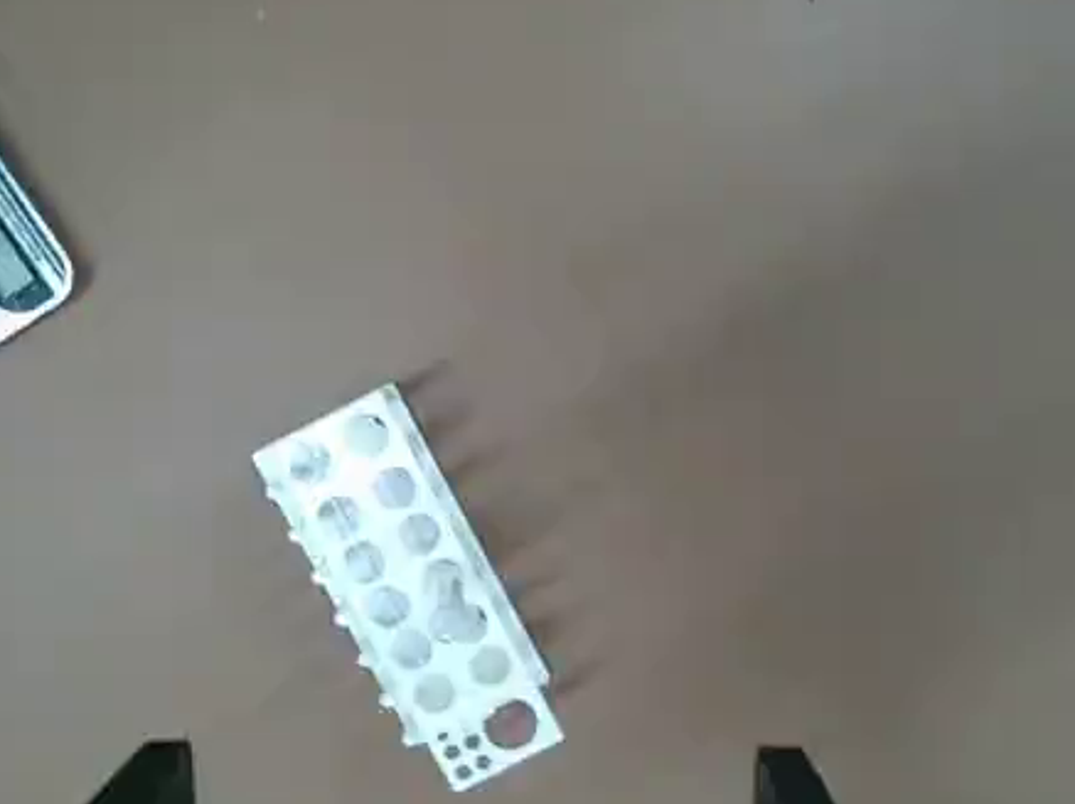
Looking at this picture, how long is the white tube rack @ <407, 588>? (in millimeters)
221 mm
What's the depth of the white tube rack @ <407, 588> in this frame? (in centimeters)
52 cm
